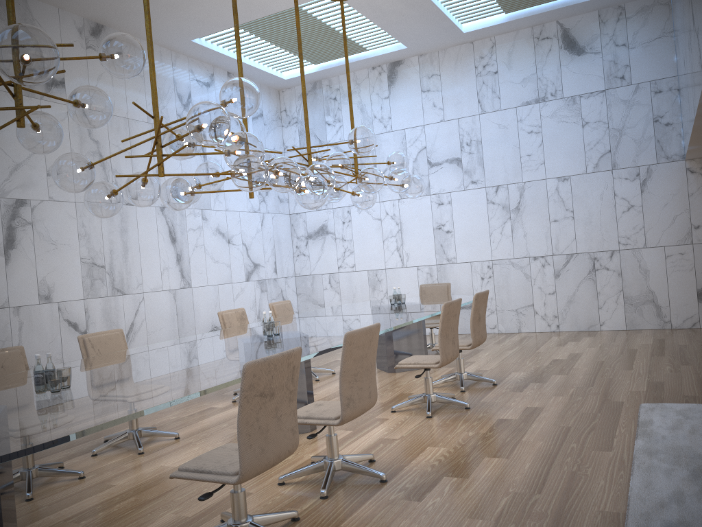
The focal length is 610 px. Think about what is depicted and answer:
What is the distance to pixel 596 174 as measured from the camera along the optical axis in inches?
377

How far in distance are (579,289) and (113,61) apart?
26.5 ft

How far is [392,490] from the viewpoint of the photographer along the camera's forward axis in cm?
372

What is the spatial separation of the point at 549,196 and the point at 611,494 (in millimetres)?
7172

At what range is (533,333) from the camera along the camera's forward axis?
32.7 ft

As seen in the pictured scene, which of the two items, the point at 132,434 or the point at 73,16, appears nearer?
the point at 132,434

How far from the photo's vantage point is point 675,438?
4165mm

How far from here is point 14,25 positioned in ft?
9.17

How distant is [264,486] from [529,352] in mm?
5180

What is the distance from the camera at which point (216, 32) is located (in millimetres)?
9279

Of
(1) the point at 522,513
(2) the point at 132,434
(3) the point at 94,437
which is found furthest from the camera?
(3) the point at 94,437

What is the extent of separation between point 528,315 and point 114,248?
21.5 ft

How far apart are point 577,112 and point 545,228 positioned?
189cm

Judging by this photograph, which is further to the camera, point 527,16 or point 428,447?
point 527,16

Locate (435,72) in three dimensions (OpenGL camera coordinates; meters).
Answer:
(1.49, 3.36, -10.71)

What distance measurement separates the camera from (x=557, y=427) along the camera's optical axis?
473 cm

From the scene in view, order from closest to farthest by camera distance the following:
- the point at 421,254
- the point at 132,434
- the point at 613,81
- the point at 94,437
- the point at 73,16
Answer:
1. the point at 132,434
2. the point at 94,437
3. the point at 73,16
4. the point at 613,81
5. the point at 421,254

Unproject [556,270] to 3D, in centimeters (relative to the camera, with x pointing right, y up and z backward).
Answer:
(334, -12, -990)

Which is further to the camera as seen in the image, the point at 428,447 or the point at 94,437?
the point at 94,437

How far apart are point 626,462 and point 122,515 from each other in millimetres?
3151

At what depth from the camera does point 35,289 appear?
23.7ft

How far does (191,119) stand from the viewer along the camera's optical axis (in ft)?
12.5

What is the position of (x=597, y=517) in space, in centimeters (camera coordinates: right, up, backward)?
(126, -130, -311)
